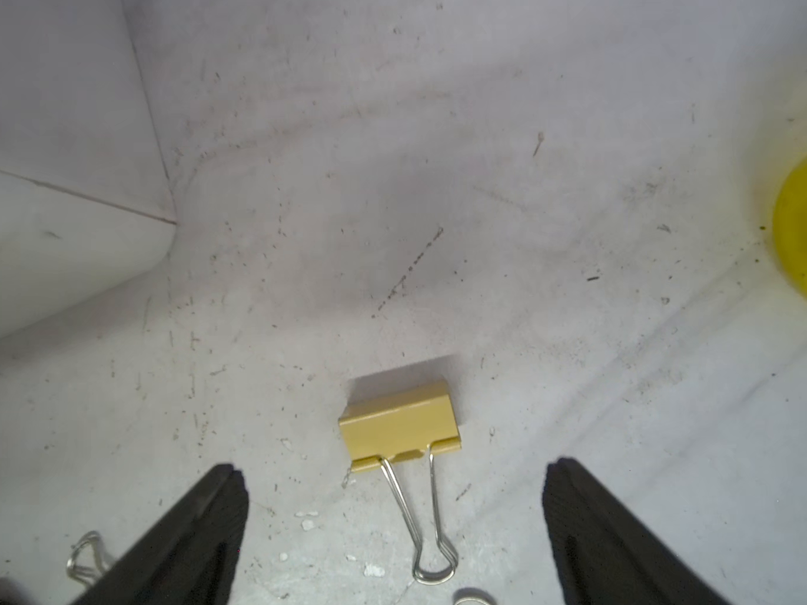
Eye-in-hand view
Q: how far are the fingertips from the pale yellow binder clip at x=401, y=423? Roughly 3.3in.
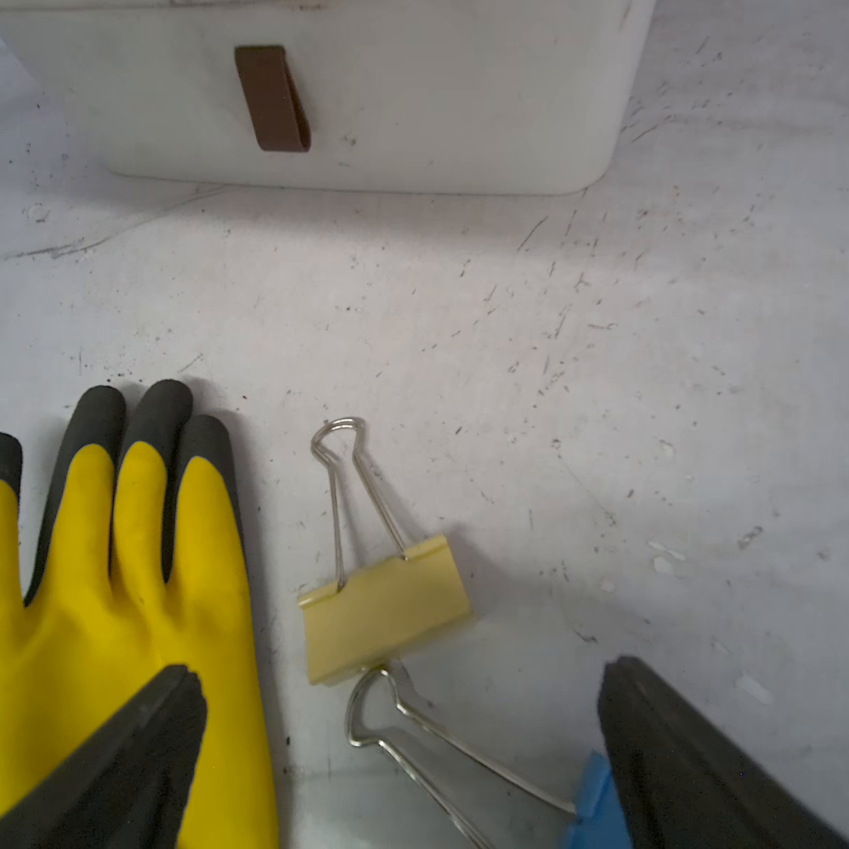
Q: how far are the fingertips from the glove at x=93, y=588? Roughly 4.4in.
